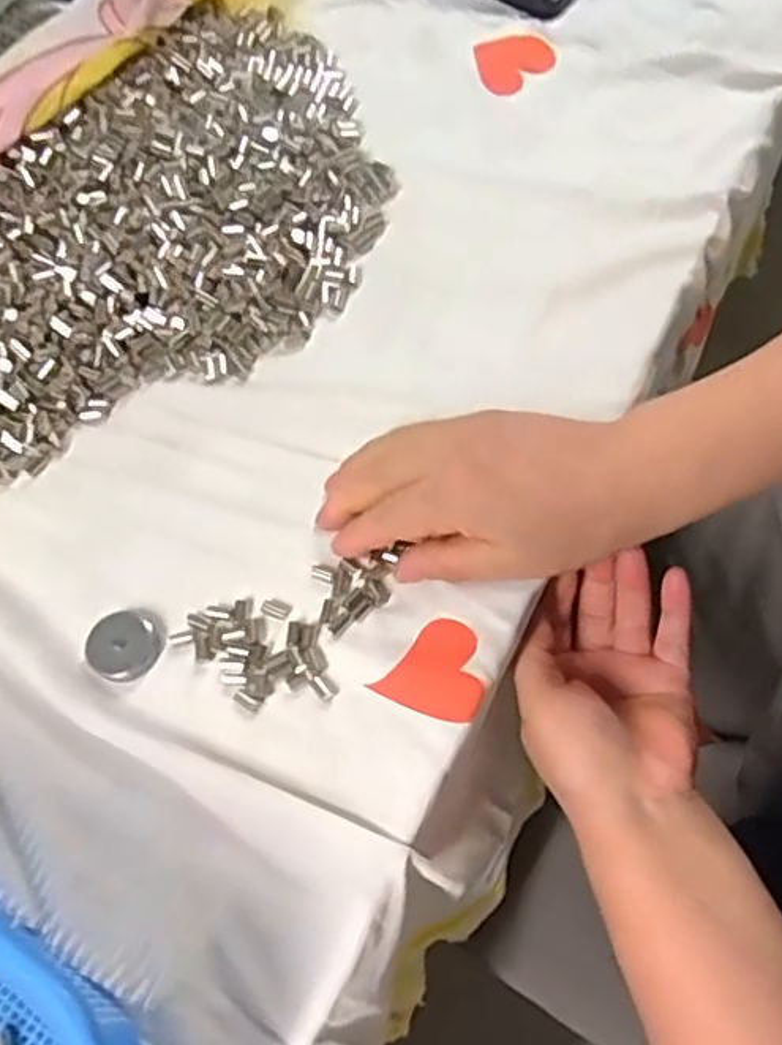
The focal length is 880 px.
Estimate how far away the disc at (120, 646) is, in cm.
37.9
